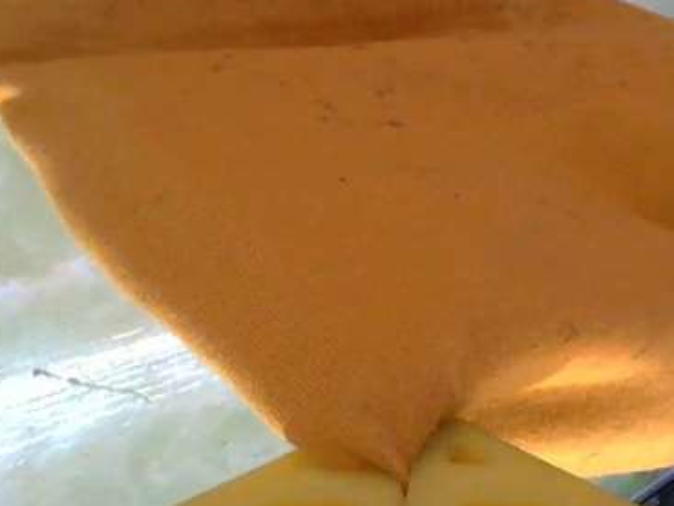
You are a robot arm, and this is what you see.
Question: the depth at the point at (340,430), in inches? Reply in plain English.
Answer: In this image, the depth of the point at (340,430) is roughly 3.2 inches.

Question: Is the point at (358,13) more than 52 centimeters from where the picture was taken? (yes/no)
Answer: no

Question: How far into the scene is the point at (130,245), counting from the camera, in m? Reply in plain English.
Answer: The point at (130,245) appears at a camera distance of 0.113 meters.

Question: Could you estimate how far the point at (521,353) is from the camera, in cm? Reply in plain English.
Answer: Relative to the camera, the point at (521,353) sits at a depth of 9.9 centimeters.

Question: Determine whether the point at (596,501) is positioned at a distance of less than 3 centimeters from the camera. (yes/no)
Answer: no

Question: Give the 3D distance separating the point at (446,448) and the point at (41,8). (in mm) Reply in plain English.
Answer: The Euclidean distance from the point at (446,448) to the point at (41,8) measures 158 millimeters.

